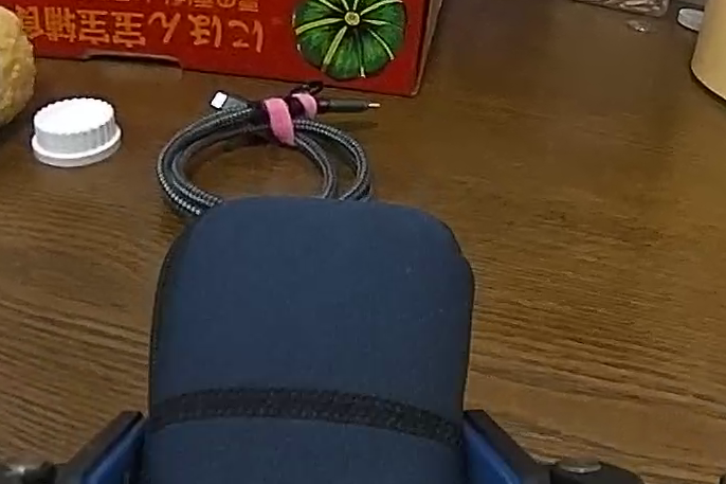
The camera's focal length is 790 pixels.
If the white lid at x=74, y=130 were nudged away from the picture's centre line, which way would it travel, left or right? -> left
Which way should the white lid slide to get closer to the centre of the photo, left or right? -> right
